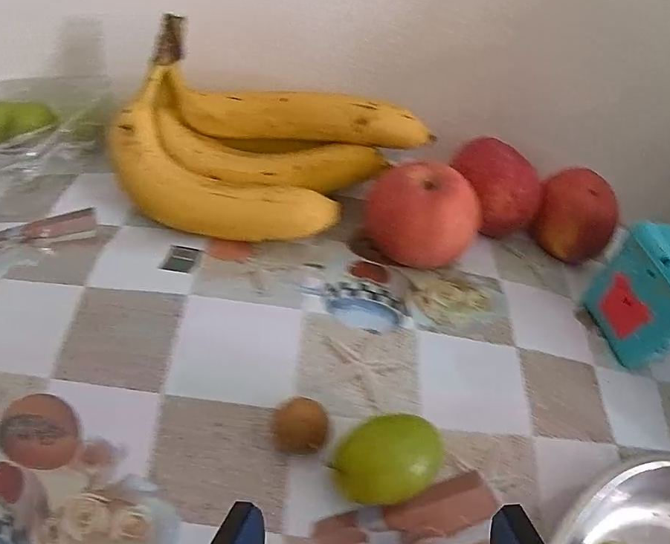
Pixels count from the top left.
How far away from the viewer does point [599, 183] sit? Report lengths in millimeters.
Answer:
about 322 mm
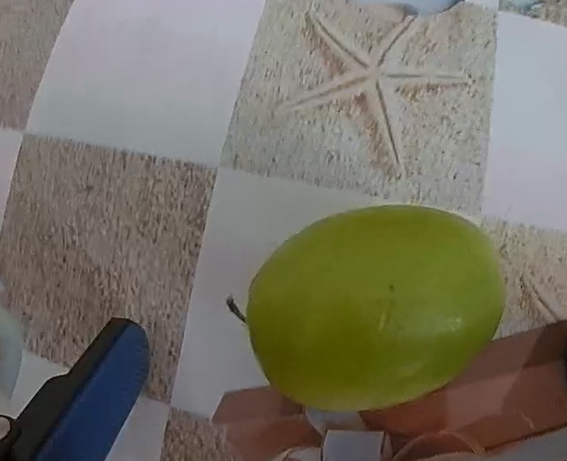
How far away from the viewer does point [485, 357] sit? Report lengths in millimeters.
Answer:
about 106 mm
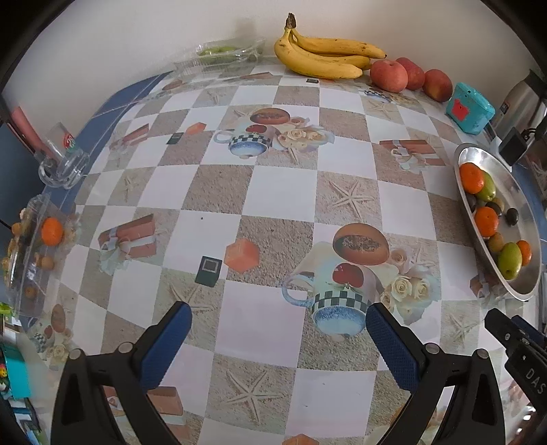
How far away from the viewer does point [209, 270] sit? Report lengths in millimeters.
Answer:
about 170 mm
